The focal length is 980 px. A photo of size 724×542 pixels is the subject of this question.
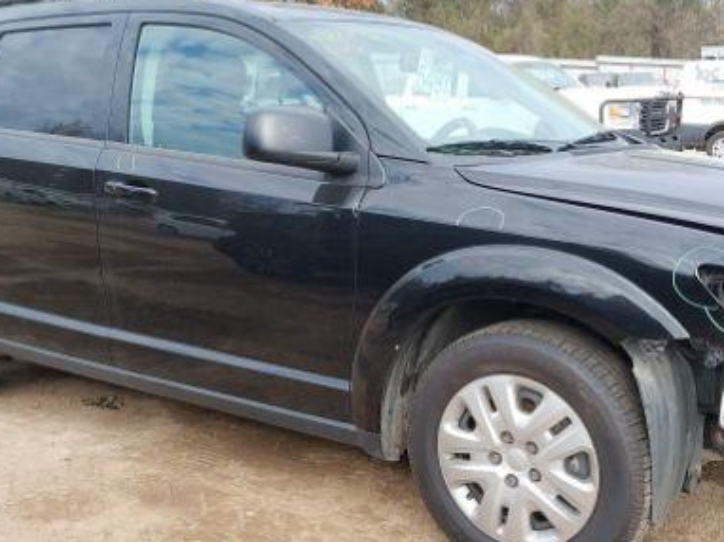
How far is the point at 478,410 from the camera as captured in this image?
302 cm

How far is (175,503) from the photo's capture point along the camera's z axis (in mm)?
3645

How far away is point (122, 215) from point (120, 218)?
18mm

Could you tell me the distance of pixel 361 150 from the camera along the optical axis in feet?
10.7

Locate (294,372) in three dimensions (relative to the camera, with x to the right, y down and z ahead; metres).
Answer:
(-0.24, 0.36, 3.47)

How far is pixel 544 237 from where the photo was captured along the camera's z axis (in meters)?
2.91

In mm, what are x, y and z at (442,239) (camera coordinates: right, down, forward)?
(254, -97, 3068)

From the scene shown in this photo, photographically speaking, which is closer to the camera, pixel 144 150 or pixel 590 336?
pixel 590 336

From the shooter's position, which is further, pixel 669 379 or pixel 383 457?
pixel 383 457

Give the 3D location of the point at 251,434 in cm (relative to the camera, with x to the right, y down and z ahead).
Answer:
(-49, 73, 433)

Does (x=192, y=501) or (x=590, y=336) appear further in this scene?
(x=192, y=501)

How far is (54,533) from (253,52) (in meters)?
1.85

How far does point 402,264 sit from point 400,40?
3.79 ft

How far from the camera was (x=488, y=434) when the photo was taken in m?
3.01

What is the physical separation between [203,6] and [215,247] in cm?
94

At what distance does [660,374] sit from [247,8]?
79.2 inches

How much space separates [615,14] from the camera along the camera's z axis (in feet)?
151

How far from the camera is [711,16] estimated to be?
152ft

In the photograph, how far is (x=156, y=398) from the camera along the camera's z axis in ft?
15.8

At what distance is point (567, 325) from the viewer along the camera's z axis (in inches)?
118

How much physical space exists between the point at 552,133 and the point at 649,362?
4.15ft
